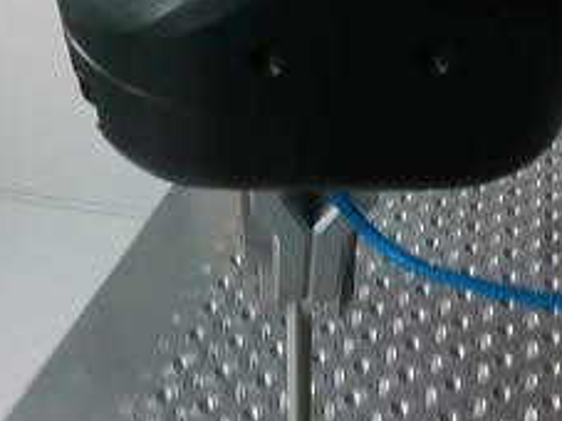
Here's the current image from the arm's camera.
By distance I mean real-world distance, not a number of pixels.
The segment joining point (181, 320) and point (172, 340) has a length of 16 millimeters.
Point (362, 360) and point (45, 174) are 1396 millimeters apart.
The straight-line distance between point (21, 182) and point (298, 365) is 1532 millimeters.
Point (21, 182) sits 1653 millimeters from the camera.
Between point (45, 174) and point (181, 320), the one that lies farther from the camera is point (45, 174).
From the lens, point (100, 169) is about 1568 millimeters away.
